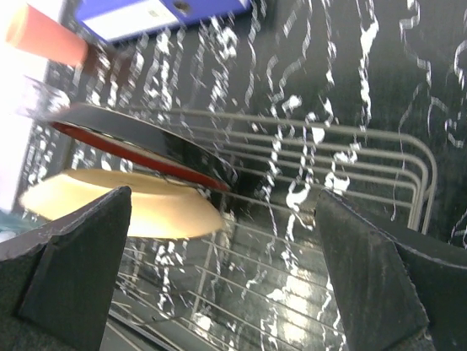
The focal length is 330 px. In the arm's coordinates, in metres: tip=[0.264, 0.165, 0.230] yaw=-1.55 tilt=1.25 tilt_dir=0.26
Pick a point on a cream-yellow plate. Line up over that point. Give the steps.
Cream-yellow plate: pixel (168, 209)
Going straight down, the gripper lands at: (353, 226)
Error right in the picture ≈ -0.117 m
Error up in the picture ≈ 0.012 m
Picture right, in the arm's axes = (cos(yaw), sin(yaw)) = (cos(-1.55), sin(-1.55)) = (0.021, -1.000)
Picture up, in the arm's axes = (-sin(yaw), cos(yaw)) = (1.000, 0.021)
Move = error right × picture right + error up × picture up = -0.117 × (0.021, -1.000) + 0.012 × (1.000, 0.021) = (0.010, 0.117) m
New position = tip + move = (0.264, 0.165) + (0.010, 0.117) = (0.274, 0.282) m
Length of the move = √(0.010² + 0.117²) = 0.117 m
Lined up before moving (within 0.02 m)? 0.117 ≥ 0.02, so no
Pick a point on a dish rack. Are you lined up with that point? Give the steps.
Dish rack: pixel (245, 287)
Going straight down, the gripper lands at: (353, 226)
Error right in the picture ≈ -0.123 m
Error up in the picture ≈ -0.059 m
Picture right, in the arm's axes = (cos(yaw), sin(yaw)) = (cos(-1.55), sin(-1.55)) = (0.021, -1.000)
Picture up, in the arm's axes = (-sin(yaw), cos(yaw)) = (1.000, 0.021)
Move = error right × picture right + error up × picture up = -0.123 × (0.021, -1.000) + (-0.059) × (1.000, 0.021) = (-0.062, 0.122) m
New position = tip + move = (0.264, 0.165) + (-0.062, 0.122) = (0.202, 0.287) m
Length of the move = √((-0.062)² + 0.122²) = 0.137 m
Lined up (within 0.02 m)? 0.137 ≥ 0.02, so no
